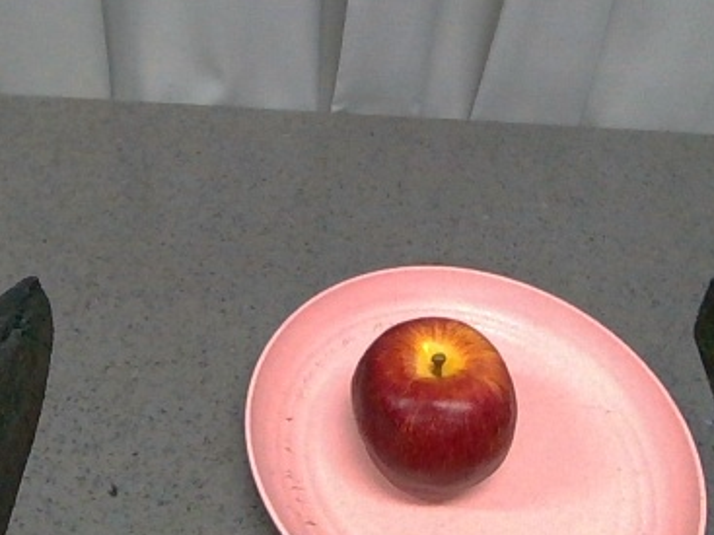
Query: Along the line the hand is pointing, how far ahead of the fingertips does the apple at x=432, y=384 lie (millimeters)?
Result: about 176 millimeters
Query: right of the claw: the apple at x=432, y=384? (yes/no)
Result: yes
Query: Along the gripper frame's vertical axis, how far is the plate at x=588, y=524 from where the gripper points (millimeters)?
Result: 272 millimeters down
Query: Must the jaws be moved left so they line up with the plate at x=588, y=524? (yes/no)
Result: no
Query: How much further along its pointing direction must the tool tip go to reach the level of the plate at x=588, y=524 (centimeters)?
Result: about 15.6 centimeters
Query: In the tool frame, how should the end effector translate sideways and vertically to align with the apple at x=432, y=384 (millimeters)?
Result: 53 millimeters right / 197 millimeters down
